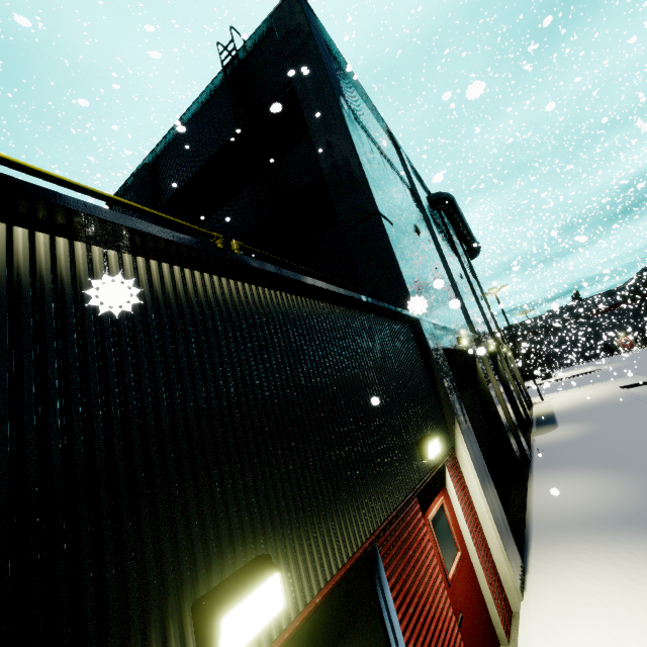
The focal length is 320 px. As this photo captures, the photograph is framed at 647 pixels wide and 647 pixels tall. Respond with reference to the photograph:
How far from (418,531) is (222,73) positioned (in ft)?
43.8

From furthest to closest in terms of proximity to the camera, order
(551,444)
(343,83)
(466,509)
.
1. (551,444)
2. (343,83)
3. (466,509)

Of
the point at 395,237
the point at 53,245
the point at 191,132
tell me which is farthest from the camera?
the point at 191,132

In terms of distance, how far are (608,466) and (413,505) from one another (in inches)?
371

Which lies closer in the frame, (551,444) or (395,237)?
(395,237)

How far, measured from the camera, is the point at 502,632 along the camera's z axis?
182 inches

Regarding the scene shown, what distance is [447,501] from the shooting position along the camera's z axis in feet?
16.4

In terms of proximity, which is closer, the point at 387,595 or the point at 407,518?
the point at 387,595

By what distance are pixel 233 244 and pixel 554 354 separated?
77.2 meters

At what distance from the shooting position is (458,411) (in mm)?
6234

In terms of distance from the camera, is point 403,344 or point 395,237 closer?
point 403,344

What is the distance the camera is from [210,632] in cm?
153

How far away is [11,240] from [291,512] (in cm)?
229

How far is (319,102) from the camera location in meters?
8.22

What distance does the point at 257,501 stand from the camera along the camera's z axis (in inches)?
83.4

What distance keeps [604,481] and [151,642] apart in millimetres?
11225

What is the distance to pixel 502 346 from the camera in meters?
24.4

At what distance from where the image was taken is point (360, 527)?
9.44 ft

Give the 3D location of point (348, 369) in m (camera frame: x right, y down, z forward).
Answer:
(0.29, 0.54, 3.77)

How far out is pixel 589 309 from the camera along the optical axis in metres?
62.2

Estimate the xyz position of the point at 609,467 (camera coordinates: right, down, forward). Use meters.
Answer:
(8.28, 4.18, 9.38)

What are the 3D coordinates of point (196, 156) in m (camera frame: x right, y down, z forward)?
(-4.46, -5.87, 11.36)

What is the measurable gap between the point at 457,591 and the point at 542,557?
10.7ft
